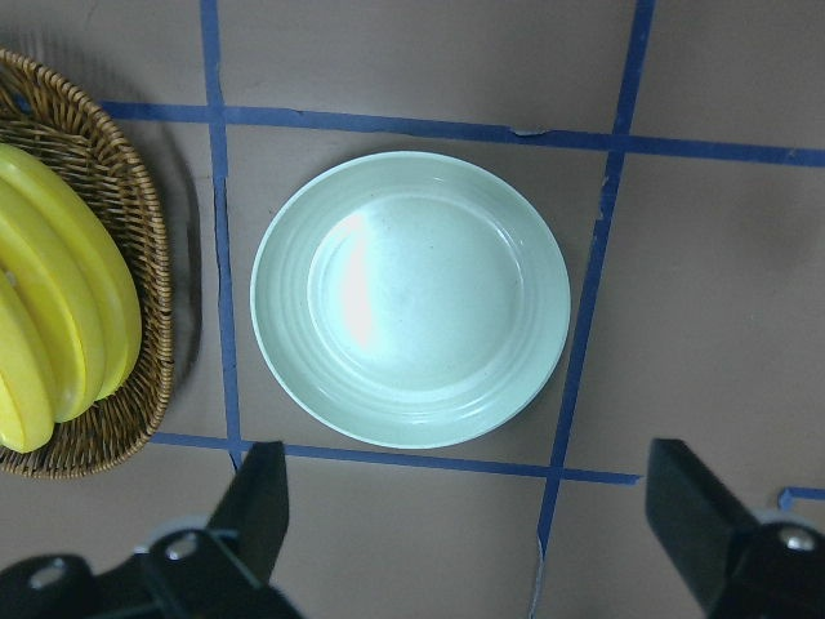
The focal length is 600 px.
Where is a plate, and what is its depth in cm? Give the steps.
Position in the image: (410, 286)
Endpoints: (250, 300), (569, 300)
Apparent span = 569 - 250 = 319 px
Actual span ≈ 19.6 cm
Distance from the camera = focal length * actual span / apparent span = 600 * 19.6 / 319 = 36.9 cm
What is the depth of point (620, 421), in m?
0.42
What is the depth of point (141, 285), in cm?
38.2
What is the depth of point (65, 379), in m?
0.34
